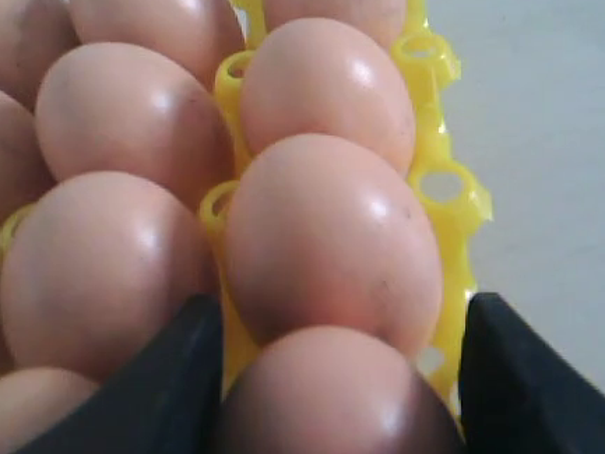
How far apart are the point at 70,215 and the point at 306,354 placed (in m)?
0.06

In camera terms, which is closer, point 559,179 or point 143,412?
point 143,412

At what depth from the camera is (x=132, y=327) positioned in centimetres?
12.8

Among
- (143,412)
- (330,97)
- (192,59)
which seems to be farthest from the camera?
(192,59)

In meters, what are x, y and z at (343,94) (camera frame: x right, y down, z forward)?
(0.008, -0.027, 0.136)

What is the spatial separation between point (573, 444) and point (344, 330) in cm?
3.9

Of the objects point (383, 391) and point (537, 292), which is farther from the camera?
point (537, 292)

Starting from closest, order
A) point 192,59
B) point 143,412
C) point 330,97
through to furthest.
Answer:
point 143,412 → point 330,97 → point 192,59

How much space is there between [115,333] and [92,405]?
0.04 meters

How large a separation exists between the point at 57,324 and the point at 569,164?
14.1cm

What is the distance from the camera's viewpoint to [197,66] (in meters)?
0.17

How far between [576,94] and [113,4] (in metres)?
0.14

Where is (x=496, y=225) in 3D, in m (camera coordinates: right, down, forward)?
(0.053, 0.000, 0.187)

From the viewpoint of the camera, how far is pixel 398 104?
0.14 m

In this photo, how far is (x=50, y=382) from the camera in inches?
4.82

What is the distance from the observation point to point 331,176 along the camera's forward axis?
12.1 centimetres

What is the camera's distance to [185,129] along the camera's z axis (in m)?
0.15

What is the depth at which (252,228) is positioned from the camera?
12.3 centimetres

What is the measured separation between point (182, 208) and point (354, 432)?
0.205ft

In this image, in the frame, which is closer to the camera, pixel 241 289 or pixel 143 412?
pixel 143 412

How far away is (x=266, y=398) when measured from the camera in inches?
3.88

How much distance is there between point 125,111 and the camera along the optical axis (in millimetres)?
147

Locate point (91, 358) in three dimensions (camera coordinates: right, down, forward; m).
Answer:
(-0.037, 0.023, 0.128)
